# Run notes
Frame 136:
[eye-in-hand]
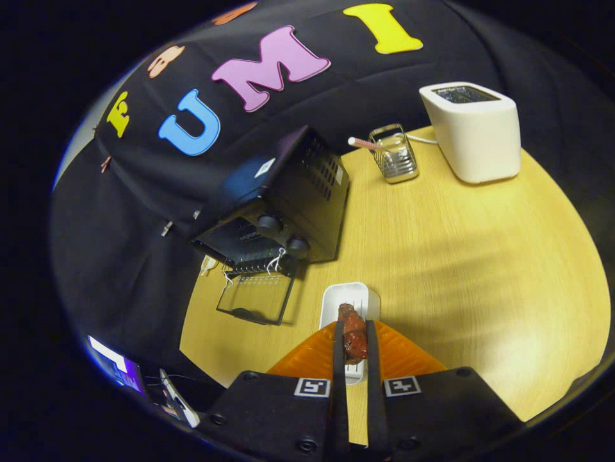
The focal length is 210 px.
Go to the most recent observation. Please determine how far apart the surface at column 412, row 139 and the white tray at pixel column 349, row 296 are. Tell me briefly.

Close to 459 millimetres.

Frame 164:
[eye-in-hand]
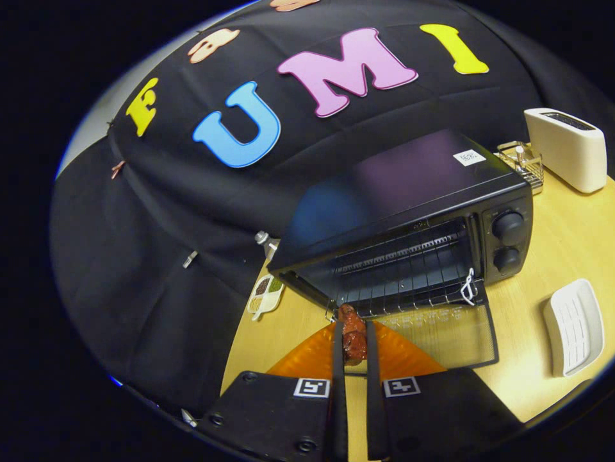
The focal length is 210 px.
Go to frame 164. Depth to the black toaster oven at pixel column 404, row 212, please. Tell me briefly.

I'd say 191 millimetres.

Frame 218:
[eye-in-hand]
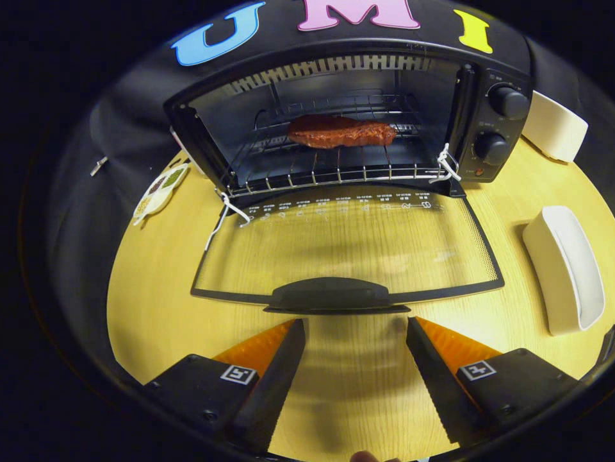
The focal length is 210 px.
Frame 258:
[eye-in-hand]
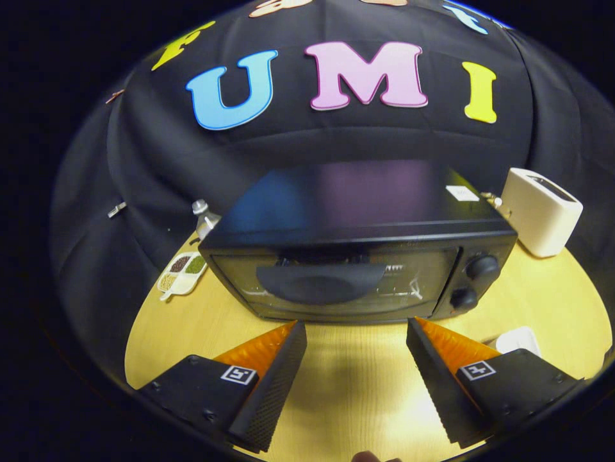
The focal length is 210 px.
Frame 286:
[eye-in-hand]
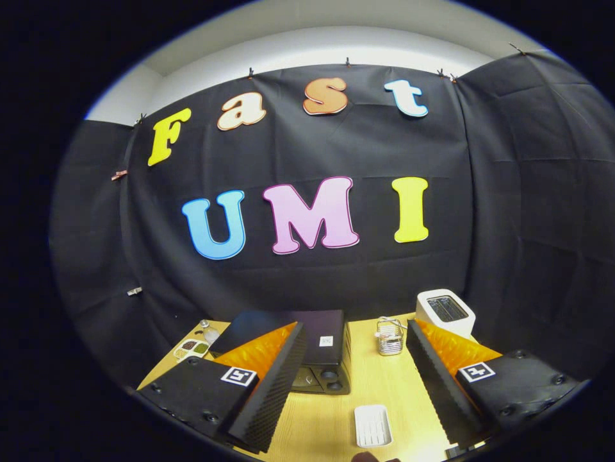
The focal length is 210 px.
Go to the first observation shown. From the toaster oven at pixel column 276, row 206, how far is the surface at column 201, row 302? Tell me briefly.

Somewhere around 678 millimetres.

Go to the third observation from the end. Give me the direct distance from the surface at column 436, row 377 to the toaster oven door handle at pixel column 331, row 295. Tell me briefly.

It comes to 116 millimetres.

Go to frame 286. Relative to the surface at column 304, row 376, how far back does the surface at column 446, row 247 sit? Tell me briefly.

The gap is 452 millimetres.

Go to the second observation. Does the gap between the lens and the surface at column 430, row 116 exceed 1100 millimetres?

no

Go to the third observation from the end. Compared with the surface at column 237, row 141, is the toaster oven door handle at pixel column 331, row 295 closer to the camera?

yes

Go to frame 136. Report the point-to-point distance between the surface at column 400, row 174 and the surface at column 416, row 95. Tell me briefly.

Approximately 407 millimetres.

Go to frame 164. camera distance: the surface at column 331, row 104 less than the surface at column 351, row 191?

no

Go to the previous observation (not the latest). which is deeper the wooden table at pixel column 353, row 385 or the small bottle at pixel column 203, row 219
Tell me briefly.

I think the small bottle.

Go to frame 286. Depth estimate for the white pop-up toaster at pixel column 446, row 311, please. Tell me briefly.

Around 424 millimetres.

